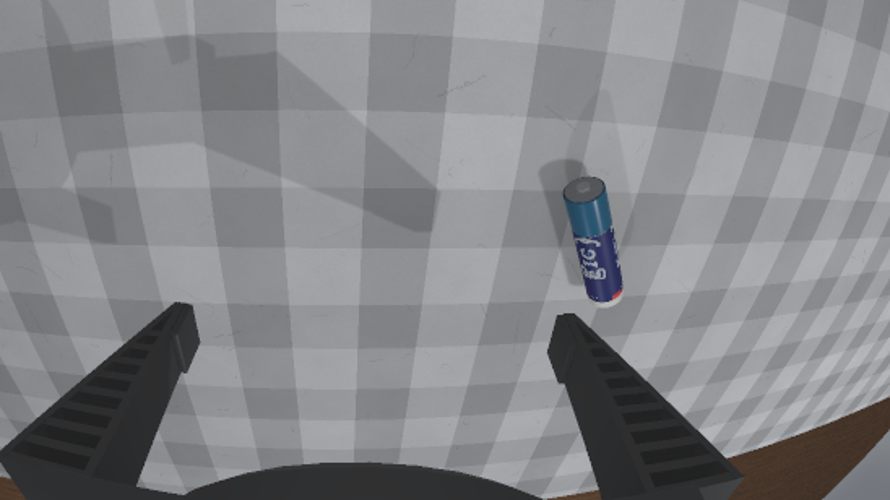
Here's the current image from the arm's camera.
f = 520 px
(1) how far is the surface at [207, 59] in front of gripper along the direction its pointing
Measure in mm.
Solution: 27 millimetres
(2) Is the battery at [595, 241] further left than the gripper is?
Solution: No
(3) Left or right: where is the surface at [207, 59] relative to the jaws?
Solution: Left
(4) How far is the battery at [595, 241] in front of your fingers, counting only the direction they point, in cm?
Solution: 2.7 centimetres
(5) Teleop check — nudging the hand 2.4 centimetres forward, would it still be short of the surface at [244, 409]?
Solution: Yes
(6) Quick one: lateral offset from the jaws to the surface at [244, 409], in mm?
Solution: Left 58 millimetres
